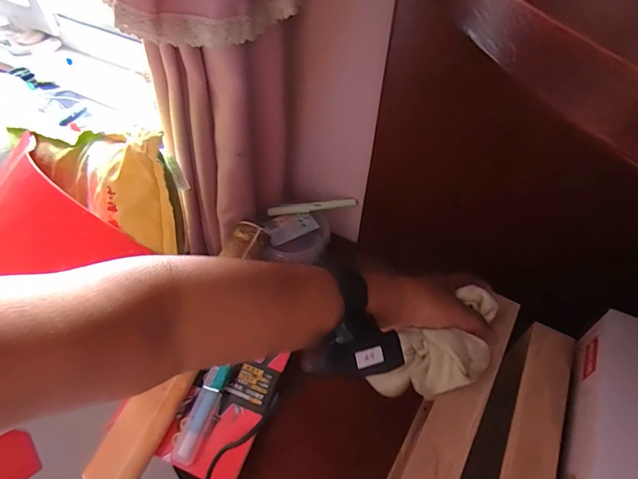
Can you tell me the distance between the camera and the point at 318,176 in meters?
0.639

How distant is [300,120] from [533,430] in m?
0.456

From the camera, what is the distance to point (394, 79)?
439mm

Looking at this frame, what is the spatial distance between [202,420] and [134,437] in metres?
0.075

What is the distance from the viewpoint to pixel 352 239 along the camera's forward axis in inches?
26.51

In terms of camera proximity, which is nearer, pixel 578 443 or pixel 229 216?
pixel 578 443

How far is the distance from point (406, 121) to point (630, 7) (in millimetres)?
252

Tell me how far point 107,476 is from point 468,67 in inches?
23.11

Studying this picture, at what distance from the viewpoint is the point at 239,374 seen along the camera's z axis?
50.0 cm

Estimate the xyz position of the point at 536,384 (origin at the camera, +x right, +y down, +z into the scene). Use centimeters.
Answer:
(20.5, 13.7, 37.3)

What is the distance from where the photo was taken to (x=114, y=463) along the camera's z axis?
17.31 inches

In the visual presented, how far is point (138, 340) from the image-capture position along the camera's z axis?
0.235 m

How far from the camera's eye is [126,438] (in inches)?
17.70

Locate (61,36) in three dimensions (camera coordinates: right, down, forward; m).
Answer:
(-0.582, -0.459, 0.894)

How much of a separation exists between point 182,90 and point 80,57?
645 millimetres

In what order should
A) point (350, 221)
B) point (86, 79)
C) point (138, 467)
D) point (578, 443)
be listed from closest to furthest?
point (578, 443) → point (138, 467) → point (350, 221) → point (86, 79)

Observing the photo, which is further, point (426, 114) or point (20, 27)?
point (20, 27)

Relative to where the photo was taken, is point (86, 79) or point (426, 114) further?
point (86, 79)

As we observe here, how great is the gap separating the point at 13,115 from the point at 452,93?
73.2 cm

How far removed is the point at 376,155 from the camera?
0.512 meters

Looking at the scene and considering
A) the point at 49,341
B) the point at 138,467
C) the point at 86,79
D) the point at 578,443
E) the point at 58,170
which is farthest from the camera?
the point at 86,79

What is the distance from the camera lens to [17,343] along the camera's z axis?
0.182 m

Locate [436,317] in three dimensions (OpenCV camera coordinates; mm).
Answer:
(111, 74, 373)
